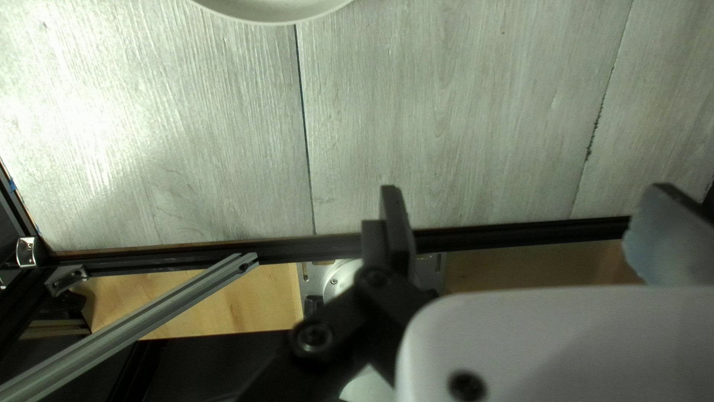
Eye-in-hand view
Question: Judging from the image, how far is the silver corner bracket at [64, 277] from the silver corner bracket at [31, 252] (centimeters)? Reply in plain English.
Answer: Straight-line distance, the silver corner bracket at [64, 277] to the silver corner bracket at [31, 252]: 5.4 cm.

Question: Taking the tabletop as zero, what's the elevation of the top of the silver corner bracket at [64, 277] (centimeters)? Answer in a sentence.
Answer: The top of the silver corner bracket at [64, 277] is 4.4 cm above the tabletop.

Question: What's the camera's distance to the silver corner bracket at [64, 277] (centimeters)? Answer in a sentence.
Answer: The silver corner bracket at [64, 277] has a depth from the camera of 45.2 cm.

